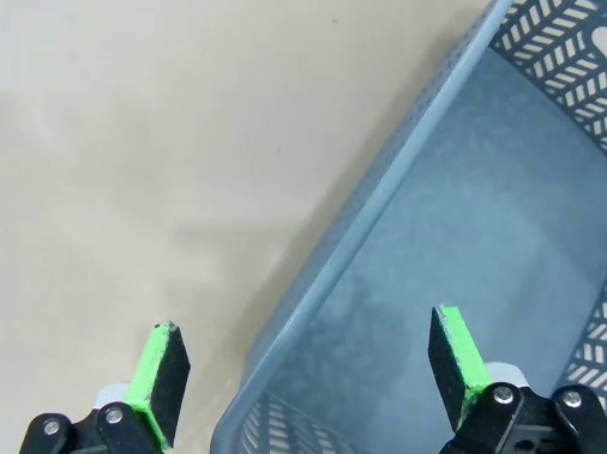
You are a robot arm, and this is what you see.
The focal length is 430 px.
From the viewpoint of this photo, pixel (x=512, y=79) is 27.9 cm away.
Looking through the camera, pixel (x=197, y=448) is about 23.3 cm away.
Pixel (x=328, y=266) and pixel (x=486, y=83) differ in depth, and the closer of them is pixel (x=328, y=266).
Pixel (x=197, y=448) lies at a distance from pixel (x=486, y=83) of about 30.5 cm.
